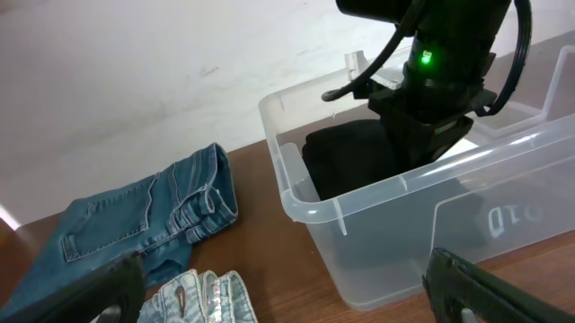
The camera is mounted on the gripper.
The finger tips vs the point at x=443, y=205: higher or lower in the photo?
lower
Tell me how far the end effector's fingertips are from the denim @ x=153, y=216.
14.5 inches
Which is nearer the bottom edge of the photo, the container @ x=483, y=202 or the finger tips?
the finger tips
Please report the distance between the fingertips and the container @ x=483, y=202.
7.1 inches
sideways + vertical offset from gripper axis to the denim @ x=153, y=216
left by 7.5 inches, down by 6.9 inches
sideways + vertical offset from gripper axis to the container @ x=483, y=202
right by 5.5 inches, down by 1.8 inches
